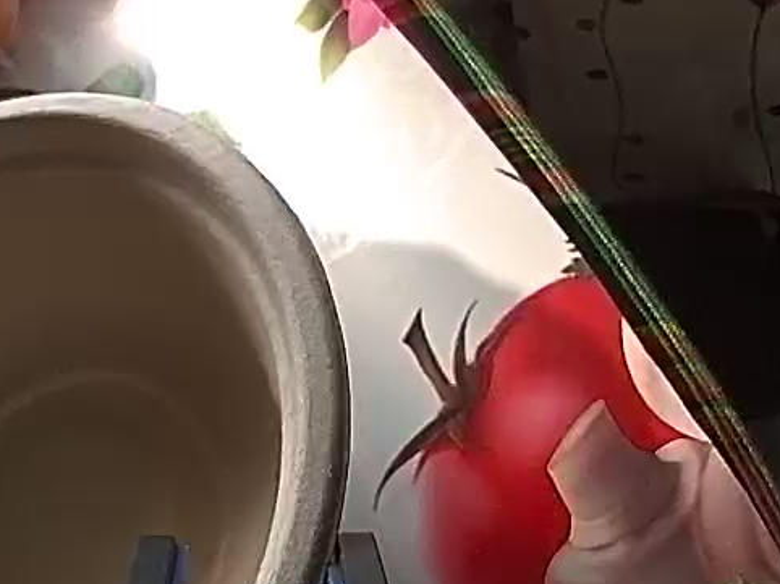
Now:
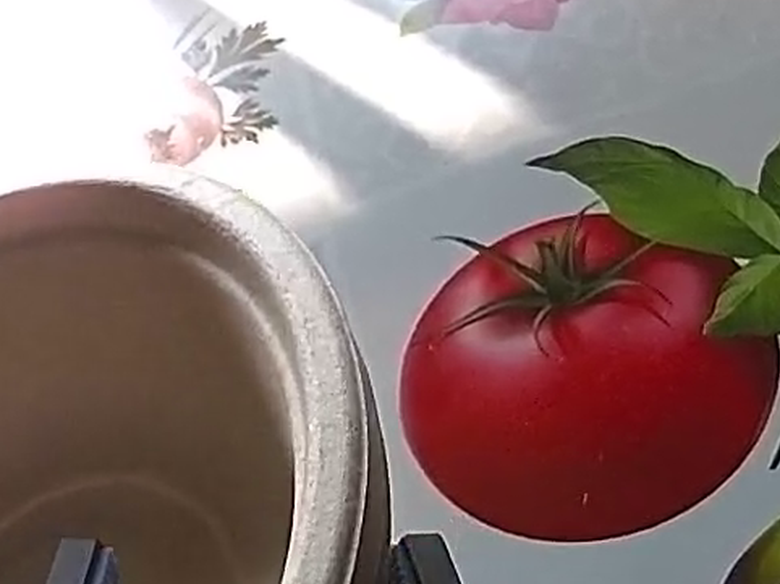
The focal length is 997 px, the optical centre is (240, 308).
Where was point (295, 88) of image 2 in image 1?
out of view
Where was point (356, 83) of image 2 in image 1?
out of view
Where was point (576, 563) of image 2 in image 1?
out of view
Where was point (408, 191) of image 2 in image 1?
out of view
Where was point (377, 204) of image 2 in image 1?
out of view
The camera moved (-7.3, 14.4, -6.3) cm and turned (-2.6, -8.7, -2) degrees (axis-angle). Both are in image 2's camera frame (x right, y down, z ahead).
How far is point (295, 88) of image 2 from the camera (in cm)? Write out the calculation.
Same point in image 1: out of view, so can't triangulate
Depth ≈ 24.7 cm
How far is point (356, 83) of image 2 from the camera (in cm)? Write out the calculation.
Same point in image 1: out of view, so can't triangulate
Depth ≈ 24.0 cm
